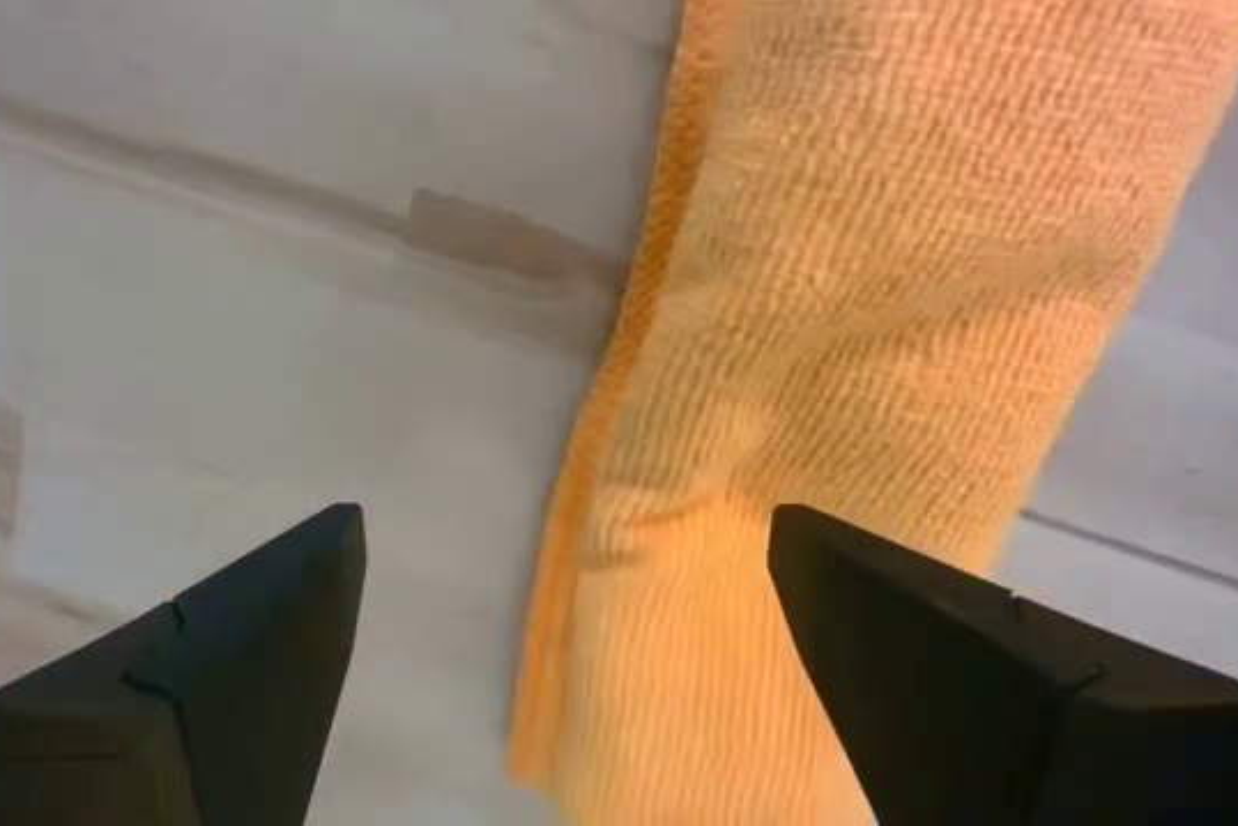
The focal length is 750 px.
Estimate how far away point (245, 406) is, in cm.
15.6
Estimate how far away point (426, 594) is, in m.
0.169
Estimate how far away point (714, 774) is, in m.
0.148
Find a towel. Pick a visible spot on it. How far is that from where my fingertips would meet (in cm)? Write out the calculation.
Where the fingertips would meet: at (593, 542), depth ≈ 10.9 cm
Towel: at (928, 155), depth ≈ 11.1 cm
Forward = object depth − fingertip depth = 11.1 − 10.9 = 0.2 cm
Right of the fingertips ≈ 5.1 cm
Down from the fingertips ≈ -5.7 cm
Distance = √(forward² + right² + down²) = √(0.2² + 5.1² + (-5.7)²) = 7.7 cm
